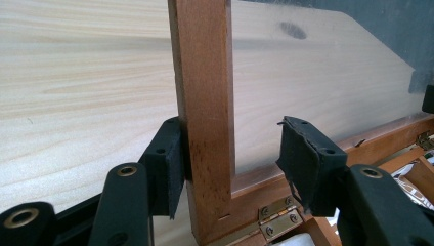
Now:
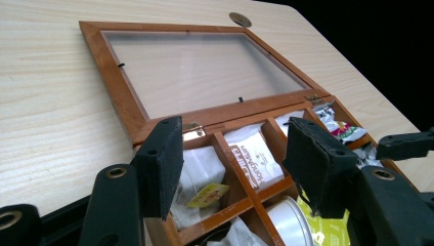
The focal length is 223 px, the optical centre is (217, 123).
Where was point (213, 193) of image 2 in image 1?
out of view
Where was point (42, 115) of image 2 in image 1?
[65, 174]
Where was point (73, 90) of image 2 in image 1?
[105, 133]
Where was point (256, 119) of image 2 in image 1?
hidden
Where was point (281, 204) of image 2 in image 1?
out of view
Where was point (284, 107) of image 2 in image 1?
[390, 157]
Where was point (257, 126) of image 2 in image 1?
hidden
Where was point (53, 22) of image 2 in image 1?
[84, 41]
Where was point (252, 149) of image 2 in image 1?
hidden
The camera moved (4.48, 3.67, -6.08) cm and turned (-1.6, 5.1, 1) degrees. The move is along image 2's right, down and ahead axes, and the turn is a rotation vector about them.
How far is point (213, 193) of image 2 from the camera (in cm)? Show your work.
Same point in image 1: out of view, so can't triangulate
Estimated depth ≈ 16.8 cm
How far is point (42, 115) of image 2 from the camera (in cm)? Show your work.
Same point in image 1: (65, 174)
Lens distortion: small
With the camera's turn undone = (65, 174) rotated by (1.6, -5.1, -1) degrees = (36, 174)
Disparity in y = 174 - 115 = 59 px
Pixels from centre = 174 - 123 = 51 px
Depth = (focal length * move down - pixels from centre * move ahead) / disparity = (223 * 3.67 - 51 * (-6.08)) / 59 = (818.41 - (-310.08)) / 59 = 1128.49 / 59 = 19.1 cm
